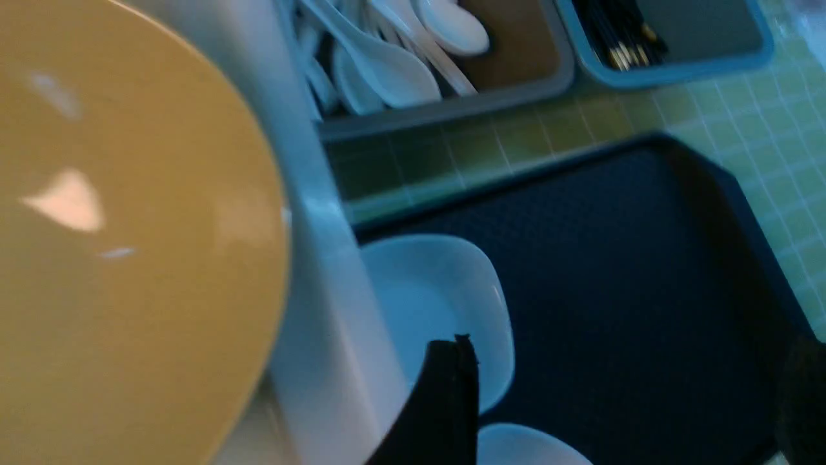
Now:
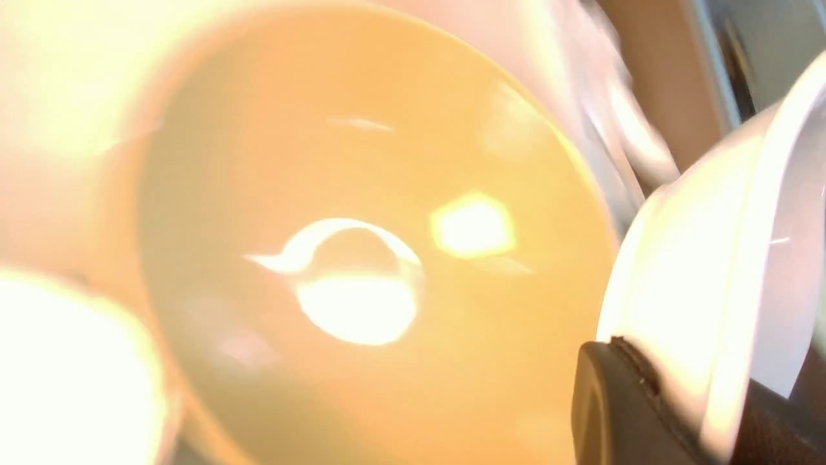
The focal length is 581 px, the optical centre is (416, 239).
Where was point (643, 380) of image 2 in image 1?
on the gripper
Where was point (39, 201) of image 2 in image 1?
out of view
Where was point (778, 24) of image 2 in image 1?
out of view
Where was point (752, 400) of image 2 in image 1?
on the gripper
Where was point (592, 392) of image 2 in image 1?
on the gripper
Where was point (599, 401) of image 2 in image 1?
on the gripper
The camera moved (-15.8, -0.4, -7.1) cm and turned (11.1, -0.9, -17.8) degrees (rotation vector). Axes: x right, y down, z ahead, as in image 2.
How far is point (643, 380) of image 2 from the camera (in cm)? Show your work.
Same point in image 1: it moves with the camera, so can't triangulate
Depth ≈ 10.0 cm
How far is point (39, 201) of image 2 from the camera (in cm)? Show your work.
Same point in image 1: out of view, so can't triangulate
Depth ≈ 32.4 cm
